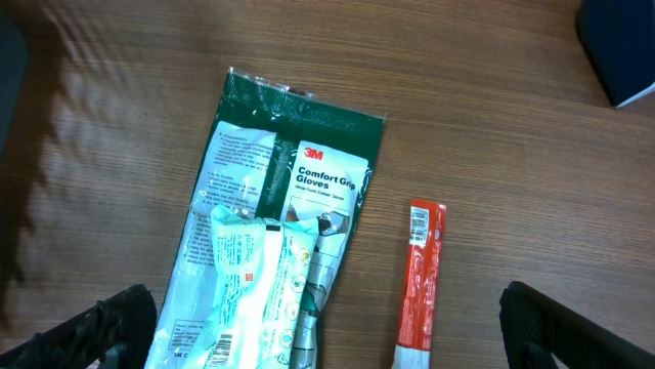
Measured from the camera, the point at x=295, y=298 is 9.3 in away.
Measured from the camera, the point at x=286, y=180 is 10.6 in away.
Measured from the camera, the point at x=364, y=26 is 12.2 in away.
Measured from the camera, the point at x=76, y=219 is 10.3 in away.
Measured from the camera, the point at x=594, y=126 is 12.8 in away.
Measured from the camera, the point at x=64, y=240 is 10.2 in away.
In this image, the depth of the point at x=195, y=44 is roughly 11.3 in.
The vector from the point at x=286, y=180 to the point at x=195, y=44 has a length of 5.7 in.
